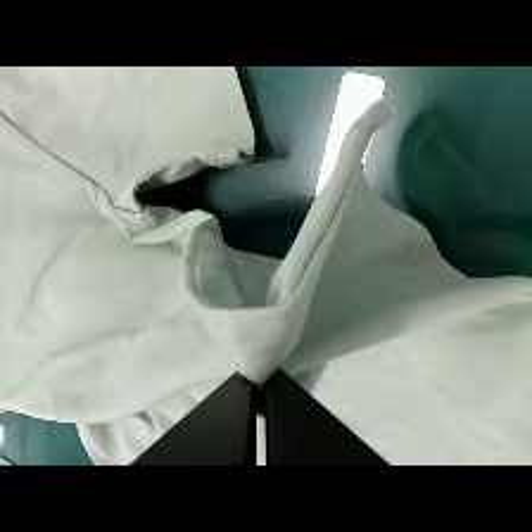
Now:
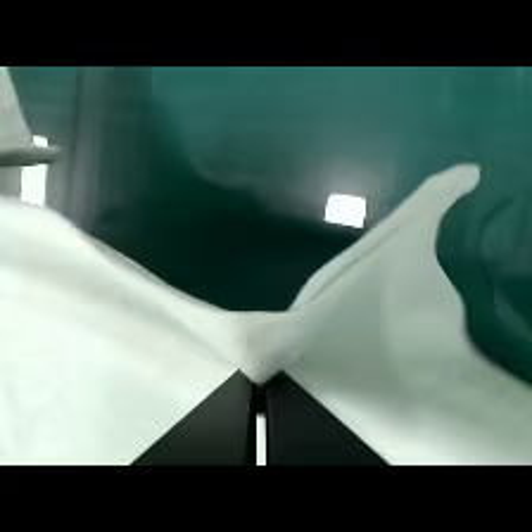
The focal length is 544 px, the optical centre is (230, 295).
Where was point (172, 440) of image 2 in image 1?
on the gripper
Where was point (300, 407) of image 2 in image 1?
on the gripper
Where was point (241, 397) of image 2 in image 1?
on the gripper
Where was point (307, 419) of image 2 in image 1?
on the gripper
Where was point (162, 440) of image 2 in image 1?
on the gripper
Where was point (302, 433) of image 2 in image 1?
on the gripper
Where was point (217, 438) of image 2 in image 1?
on the gripper
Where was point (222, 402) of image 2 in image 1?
on the gripper
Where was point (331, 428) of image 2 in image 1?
on the gripper
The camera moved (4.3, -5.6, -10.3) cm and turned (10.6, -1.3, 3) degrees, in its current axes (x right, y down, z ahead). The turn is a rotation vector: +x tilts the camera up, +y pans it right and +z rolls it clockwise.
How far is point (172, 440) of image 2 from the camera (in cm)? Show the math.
Match in image 1: it moves with the camera, so can't triangulate
Depth by eye ≈ 11.4 cm
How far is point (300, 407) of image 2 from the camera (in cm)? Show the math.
Match in image 1: it moves with the camera, so can't triangulate
Depth by eye ≈ 13.0 cm
